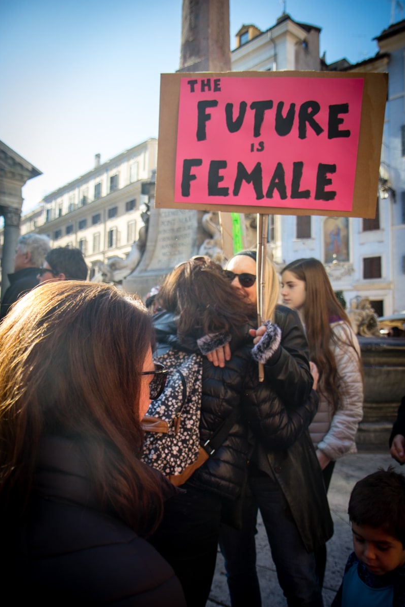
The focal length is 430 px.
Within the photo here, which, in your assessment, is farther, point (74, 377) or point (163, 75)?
point (163, 75)

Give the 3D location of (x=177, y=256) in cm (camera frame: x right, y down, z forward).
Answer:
(-35, -67, 609)

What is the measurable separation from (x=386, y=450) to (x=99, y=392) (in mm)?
4317

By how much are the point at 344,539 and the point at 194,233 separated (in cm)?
413

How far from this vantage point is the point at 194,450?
1.59 meters

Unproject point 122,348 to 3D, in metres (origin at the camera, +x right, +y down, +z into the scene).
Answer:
(-0.17, 0.10, 0.91)

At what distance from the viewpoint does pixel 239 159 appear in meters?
2.01

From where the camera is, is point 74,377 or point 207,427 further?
point 207,427

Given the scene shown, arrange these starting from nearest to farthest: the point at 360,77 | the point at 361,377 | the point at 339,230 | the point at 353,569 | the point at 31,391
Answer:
the point at 31,391 < the point at 353,569 < the point at 360,77 < the point at 361,377 < the point at 339,230

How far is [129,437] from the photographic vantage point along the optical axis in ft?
2.94

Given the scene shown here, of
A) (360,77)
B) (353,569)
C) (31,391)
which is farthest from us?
(360,77)

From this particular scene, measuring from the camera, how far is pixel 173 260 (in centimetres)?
608

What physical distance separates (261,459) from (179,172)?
1.34m

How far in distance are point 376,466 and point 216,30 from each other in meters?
5.56

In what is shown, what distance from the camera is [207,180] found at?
6.59 feet

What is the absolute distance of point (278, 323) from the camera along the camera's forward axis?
198cm

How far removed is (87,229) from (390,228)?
33.3 m

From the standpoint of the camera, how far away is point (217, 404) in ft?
5.39

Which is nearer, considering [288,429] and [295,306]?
[288,429]

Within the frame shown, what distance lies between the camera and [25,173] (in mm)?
21163

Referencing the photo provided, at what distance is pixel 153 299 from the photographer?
2.02 metres

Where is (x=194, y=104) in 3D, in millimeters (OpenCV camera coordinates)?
(-37, -936, 2009)

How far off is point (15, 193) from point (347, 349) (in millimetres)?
21855
